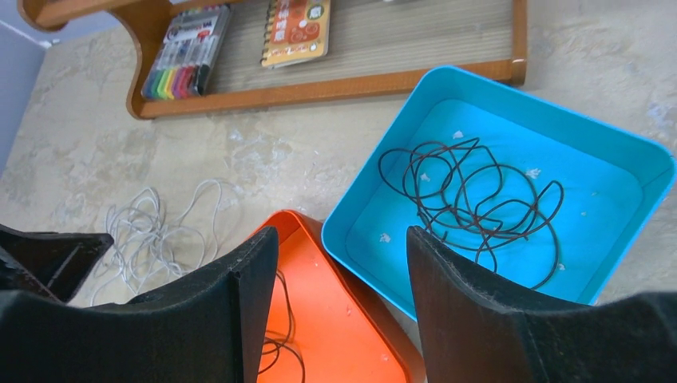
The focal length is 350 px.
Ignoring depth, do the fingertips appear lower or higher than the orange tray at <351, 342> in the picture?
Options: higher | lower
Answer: higher
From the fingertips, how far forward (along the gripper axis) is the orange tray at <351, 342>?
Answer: 0.4 in
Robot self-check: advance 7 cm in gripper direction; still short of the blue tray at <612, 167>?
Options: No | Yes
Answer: Yes
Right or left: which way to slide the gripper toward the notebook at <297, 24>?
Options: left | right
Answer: left
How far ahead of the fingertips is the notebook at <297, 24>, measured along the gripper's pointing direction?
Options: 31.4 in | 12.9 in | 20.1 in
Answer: 12.9 in
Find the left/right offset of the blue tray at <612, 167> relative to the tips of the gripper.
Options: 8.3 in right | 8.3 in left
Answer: 8.3 in right
